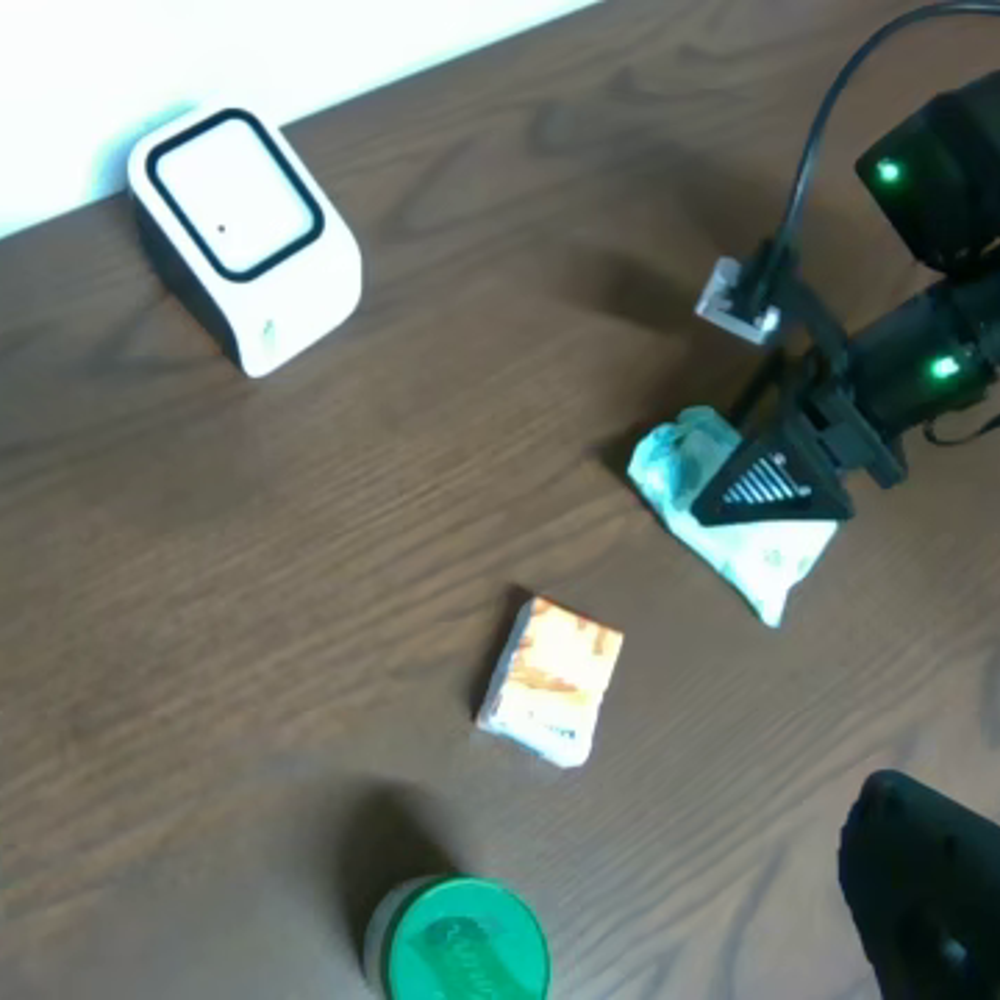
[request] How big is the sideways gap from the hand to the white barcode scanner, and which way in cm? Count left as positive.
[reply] 8.8
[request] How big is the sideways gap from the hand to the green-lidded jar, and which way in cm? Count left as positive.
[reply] -1.8
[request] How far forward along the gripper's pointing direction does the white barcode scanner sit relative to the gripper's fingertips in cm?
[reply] 42.2
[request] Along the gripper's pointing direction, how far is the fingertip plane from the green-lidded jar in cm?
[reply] 17.5
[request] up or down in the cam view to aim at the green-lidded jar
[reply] down
